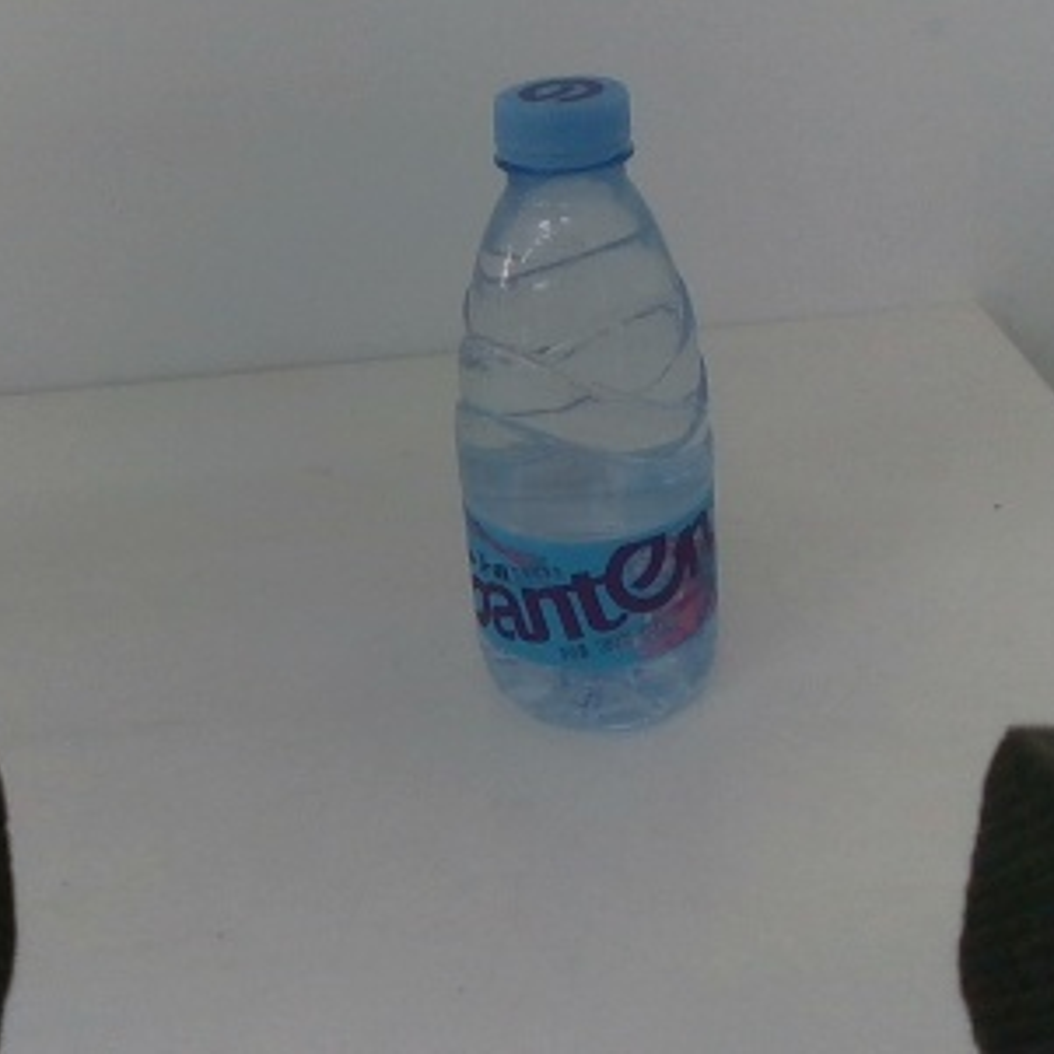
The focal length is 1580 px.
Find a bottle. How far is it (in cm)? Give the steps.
Location: (583, 421)
Opposite edges: (572, 78), (594, 725)
Size in the image = sqrt((594 - 572)^2 + (725 - 78)^2) = 647 px
Real size: about 16.2 cm
Distance from the camera = focal length * real size / size in the image = 1580 * 16.2 / 647 = 39.6 cm
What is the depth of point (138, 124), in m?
0.612
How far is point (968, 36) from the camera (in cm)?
58.5
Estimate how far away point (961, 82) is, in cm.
59.3
